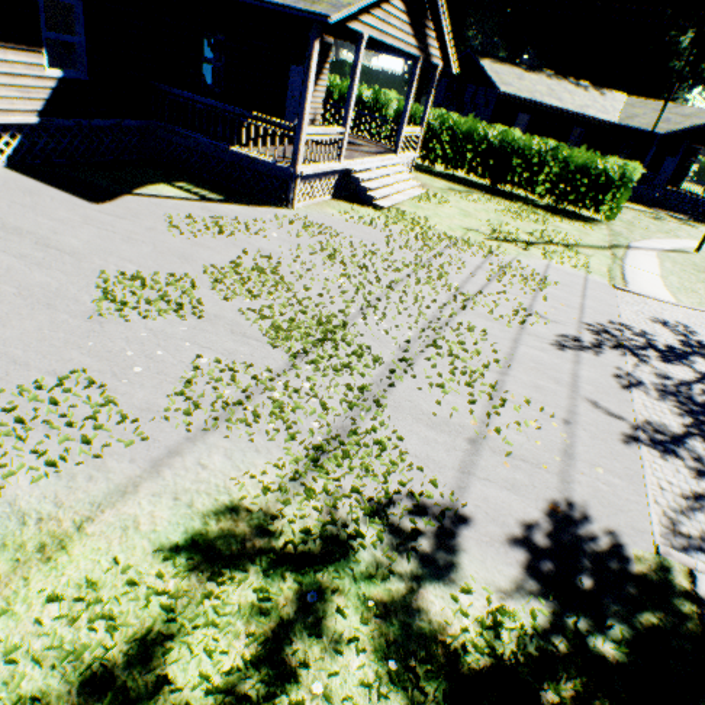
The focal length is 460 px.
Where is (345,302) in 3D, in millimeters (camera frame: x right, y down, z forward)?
(-103, -926, 8490)

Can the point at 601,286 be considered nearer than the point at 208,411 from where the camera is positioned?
No

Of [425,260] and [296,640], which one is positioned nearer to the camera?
[296,640]

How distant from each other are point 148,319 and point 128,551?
12.2 ft

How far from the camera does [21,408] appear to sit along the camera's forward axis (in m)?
4.90

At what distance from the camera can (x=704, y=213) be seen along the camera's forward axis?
102ft

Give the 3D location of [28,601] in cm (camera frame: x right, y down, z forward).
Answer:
(-229, 176, 342)

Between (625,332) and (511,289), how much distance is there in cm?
270

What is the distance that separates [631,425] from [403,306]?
4.32 m

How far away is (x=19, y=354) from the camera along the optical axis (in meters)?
5.58

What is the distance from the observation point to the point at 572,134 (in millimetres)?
33838

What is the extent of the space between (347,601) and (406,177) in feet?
53.4

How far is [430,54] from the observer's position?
674 inches

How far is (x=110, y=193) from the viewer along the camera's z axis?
426 inches

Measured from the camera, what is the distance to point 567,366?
823cm

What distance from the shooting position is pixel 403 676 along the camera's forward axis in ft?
11.3

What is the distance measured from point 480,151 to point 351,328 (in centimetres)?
1887

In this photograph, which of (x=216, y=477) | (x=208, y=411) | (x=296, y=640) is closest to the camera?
(x=296, y=640)

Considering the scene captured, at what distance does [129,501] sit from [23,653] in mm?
1272

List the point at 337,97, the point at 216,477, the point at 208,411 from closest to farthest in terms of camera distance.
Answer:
the point at 216,477
the point at 208,411
the point at 337,97

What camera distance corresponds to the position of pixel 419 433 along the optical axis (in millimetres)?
5830

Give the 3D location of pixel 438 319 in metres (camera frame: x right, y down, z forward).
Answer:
(1.65, -0.63, 8.72)
